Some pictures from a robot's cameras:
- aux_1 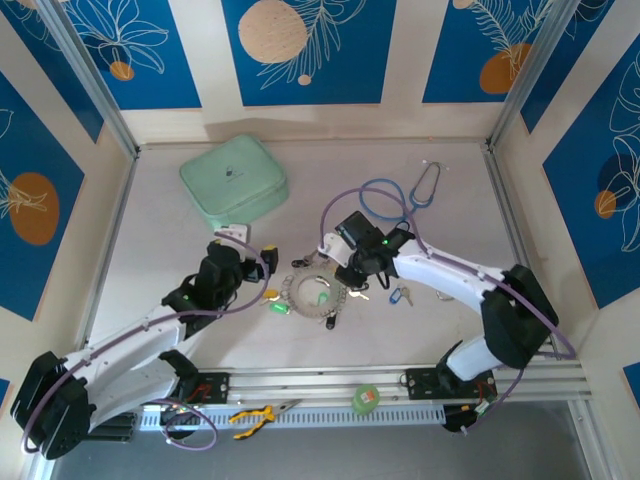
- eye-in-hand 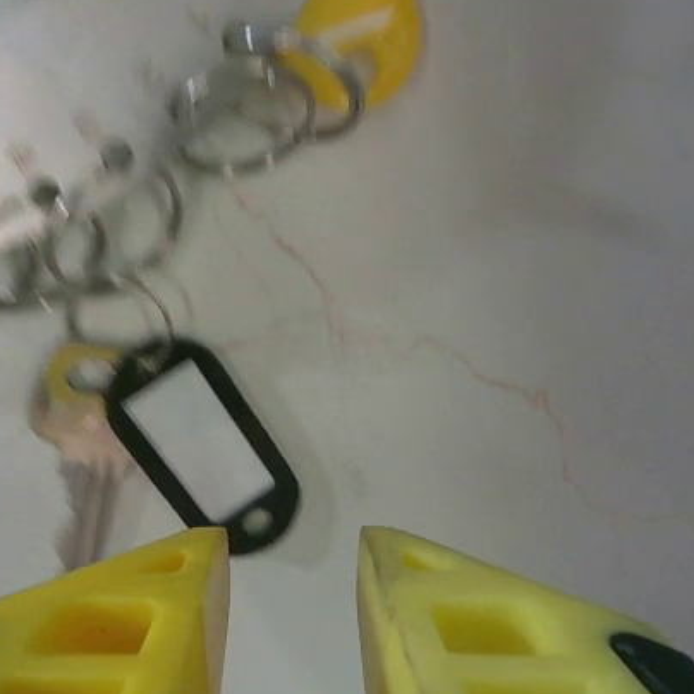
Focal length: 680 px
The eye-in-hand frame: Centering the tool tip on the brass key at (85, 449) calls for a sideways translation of 4 cm to the left.
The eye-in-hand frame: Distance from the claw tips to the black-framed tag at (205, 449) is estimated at 4 cm.
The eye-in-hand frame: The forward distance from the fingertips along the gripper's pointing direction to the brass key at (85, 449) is 3 cm.
